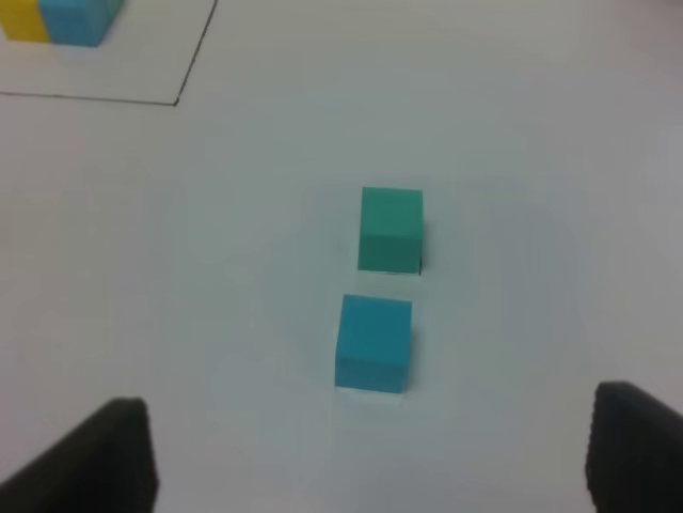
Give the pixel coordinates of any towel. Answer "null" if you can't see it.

null

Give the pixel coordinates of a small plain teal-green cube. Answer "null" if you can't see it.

(390, 227)

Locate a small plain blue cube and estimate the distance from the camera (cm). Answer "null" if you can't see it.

(372, 343), 35.8 cm

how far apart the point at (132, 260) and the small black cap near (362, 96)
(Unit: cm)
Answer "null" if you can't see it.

null

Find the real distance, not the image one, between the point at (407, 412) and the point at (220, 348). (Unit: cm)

The point at (407, 412) and the point at (220, 348) sit about 11.7 cm from each other.

